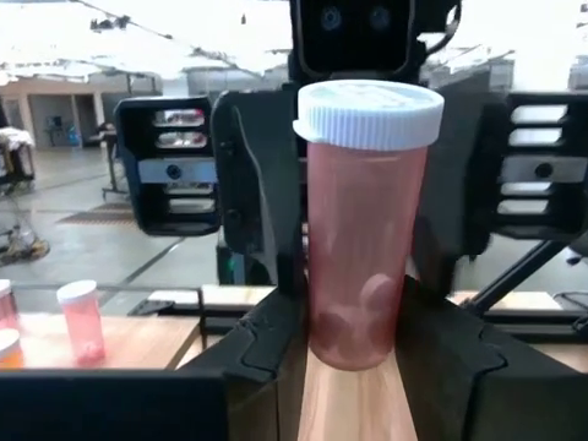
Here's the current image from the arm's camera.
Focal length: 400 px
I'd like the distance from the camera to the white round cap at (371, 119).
Approximately 0.068 m.

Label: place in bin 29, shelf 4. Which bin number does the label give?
Bin 29

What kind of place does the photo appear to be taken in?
It looks like a large indoor workshop or warehouse-like space with a smooth floor.

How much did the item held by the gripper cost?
The photo doesn't show its price, so I can't tell.

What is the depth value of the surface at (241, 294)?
Looks like 0.767 m.

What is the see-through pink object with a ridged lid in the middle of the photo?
A plastic pill bottle

